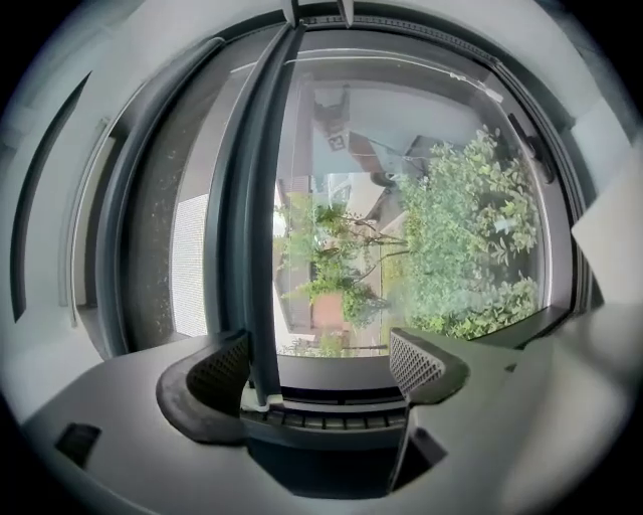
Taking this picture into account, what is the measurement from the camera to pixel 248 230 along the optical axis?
7.5 cm

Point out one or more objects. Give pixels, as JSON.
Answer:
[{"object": "dark bar", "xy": [263, 200]}]

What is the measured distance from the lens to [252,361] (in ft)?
0.238

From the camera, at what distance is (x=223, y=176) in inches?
2.92

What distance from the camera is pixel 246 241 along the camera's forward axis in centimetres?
7.5

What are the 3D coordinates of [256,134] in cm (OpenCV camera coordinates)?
(-4.4, -8.2, 8.0)

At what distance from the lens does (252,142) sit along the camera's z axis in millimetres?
79

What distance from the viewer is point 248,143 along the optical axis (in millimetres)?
79

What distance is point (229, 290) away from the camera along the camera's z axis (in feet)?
0.244

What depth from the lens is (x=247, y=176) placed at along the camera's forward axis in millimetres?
78
